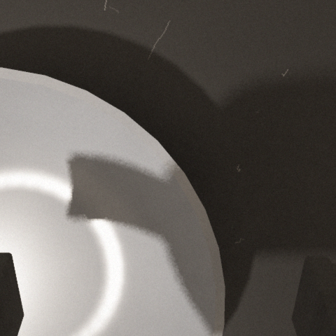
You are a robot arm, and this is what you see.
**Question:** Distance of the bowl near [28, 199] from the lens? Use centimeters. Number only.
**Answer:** 17.0

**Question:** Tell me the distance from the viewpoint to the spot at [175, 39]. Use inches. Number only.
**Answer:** 6.6

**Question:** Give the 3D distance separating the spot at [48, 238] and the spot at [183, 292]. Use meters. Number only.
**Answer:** 0.054

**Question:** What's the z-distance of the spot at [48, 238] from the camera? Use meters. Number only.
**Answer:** 0.172

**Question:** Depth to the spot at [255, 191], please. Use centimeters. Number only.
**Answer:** 17.7

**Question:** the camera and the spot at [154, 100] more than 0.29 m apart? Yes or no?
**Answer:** no

